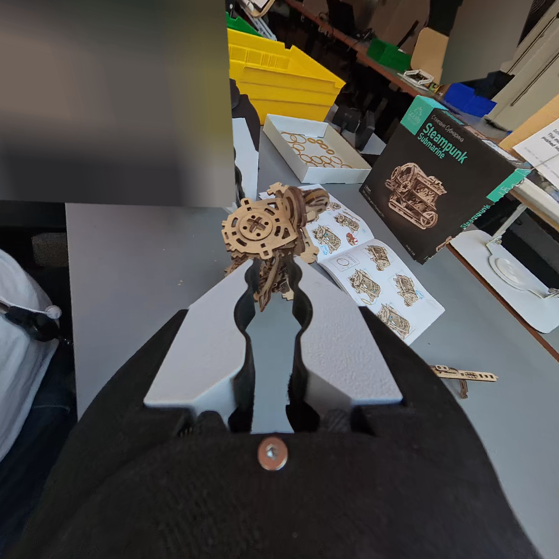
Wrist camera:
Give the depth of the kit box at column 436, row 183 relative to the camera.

Approx. 372 mm.

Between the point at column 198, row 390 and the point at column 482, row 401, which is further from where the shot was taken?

The point at column 482, row 401.

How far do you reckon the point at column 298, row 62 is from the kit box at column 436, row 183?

Approx. 539 mm.

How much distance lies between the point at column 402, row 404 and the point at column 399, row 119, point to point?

Approx. 2989 mm.

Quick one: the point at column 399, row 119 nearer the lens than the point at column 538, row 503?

Nope.

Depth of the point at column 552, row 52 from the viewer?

Approx. 3039 mm.

